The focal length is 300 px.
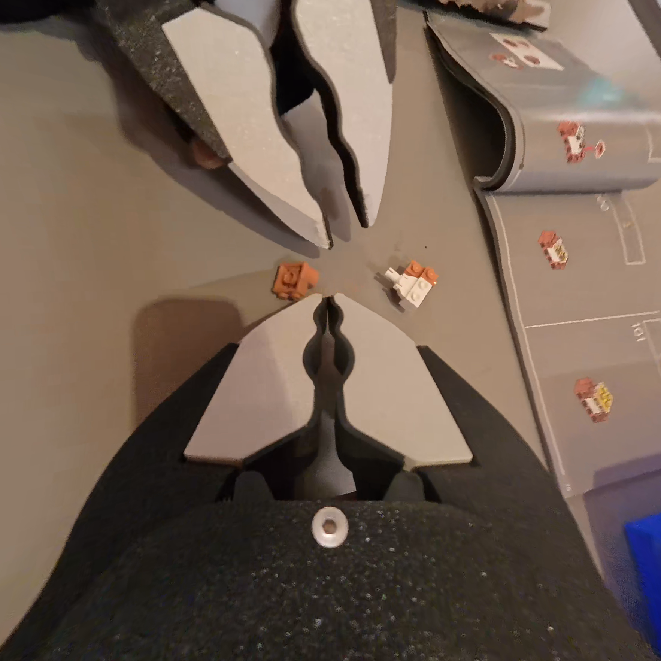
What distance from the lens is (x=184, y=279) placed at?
14.8 cm

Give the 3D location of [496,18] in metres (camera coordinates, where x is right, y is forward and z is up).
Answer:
(0.135, 0.235, 0.255)

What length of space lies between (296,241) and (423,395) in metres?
0.116

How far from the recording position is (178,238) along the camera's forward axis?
0.151 m

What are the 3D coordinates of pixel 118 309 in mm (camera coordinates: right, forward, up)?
(-98, 138, 11)

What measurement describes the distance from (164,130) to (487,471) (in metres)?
0.209

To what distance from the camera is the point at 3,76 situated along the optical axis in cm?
14.6

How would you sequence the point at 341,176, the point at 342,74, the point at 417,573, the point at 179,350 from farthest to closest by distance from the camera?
the point at 341,176 > the point at 179,350 > the point at 342,74 > the point at 417,573

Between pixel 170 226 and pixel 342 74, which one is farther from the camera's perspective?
pixel 170 226

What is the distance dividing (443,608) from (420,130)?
0.782 feet

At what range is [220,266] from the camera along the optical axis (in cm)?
15.3

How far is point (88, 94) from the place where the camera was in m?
0.154

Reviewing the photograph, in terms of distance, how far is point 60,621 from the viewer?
44 millimetres

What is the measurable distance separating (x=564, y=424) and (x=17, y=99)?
1.112 feet

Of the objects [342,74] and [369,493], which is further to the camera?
[369,493]

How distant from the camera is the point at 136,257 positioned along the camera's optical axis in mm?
145

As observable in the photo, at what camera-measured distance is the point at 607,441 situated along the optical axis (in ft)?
0.593
